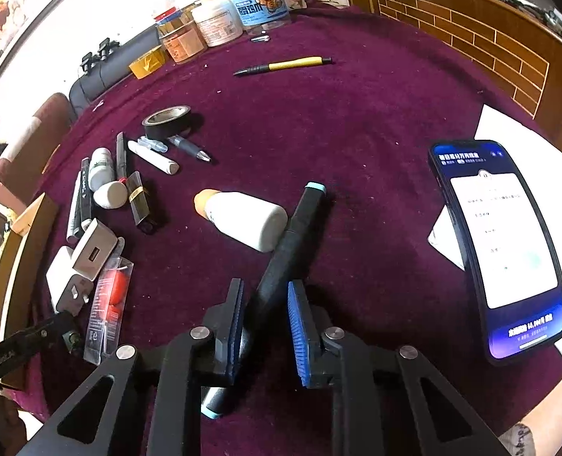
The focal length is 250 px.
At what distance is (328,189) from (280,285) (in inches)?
2.74

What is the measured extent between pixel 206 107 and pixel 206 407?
0.288 metres

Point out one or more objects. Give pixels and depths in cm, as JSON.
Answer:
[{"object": "white bottle", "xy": [243, 220], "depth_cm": 13.4}]

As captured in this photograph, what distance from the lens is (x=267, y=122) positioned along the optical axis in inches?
8.11

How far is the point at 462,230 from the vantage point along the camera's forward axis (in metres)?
0.105

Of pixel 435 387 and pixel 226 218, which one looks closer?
pixel 435 387

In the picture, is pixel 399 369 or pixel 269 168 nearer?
pixel 399 369

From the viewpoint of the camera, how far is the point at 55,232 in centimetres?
24.3

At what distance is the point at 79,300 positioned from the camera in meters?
0.157

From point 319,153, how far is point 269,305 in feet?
0.369

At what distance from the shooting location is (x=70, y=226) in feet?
0.692

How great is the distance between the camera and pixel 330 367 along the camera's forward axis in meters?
0.066

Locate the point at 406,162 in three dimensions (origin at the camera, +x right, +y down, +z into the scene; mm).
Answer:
(87, -45, 148)

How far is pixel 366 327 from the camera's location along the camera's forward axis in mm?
109

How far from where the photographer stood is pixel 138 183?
19.2cm

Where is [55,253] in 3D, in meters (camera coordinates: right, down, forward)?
(-0.294, 0.033, 0.218)

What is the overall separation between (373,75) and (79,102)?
1845 mm

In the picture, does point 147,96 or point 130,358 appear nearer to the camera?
point 130,358
